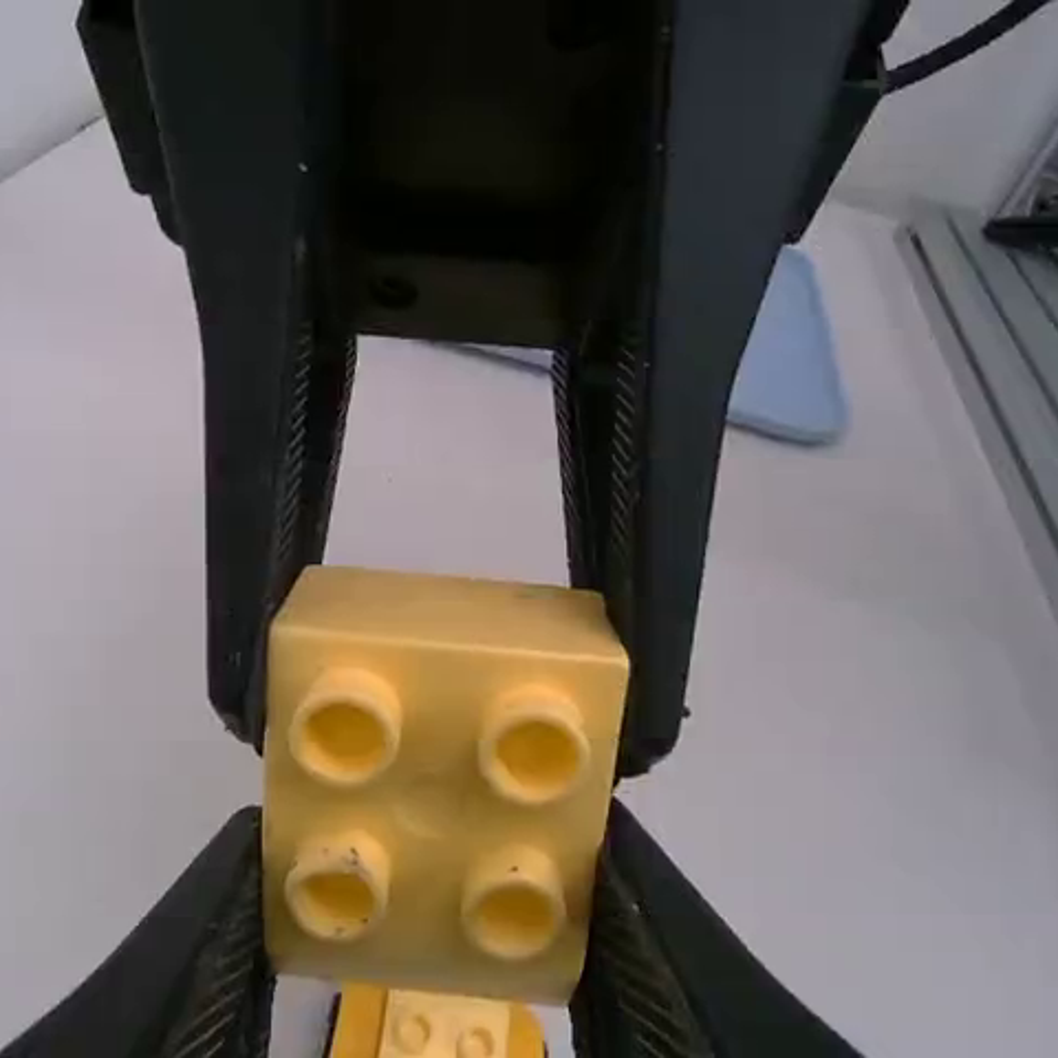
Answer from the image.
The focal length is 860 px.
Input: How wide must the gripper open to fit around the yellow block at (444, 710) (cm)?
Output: 3.1
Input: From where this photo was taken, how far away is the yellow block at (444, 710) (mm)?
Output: 77
